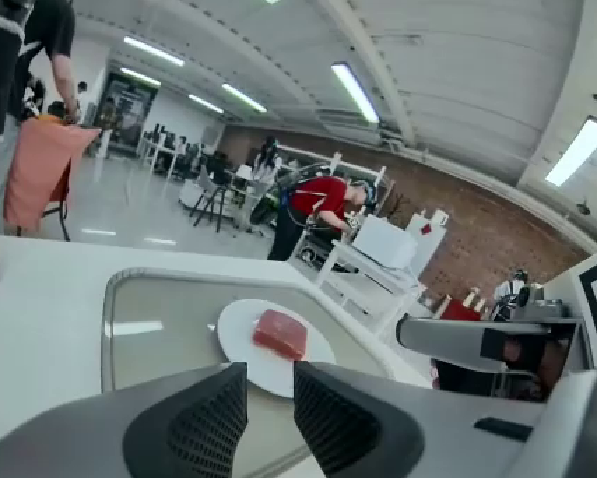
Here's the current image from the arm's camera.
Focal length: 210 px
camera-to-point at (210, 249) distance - 2.2 metres
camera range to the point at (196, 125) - 4.7 metres
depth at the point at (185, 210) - 3.0 metres
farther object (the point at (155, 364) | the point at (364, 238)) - the point at (364, 238)
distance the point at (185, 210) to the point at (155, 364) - 3.3 metres
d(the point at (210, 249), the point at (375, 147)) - 3.6 metres
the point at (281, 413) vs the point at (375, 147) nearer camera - the point at (281, 413)
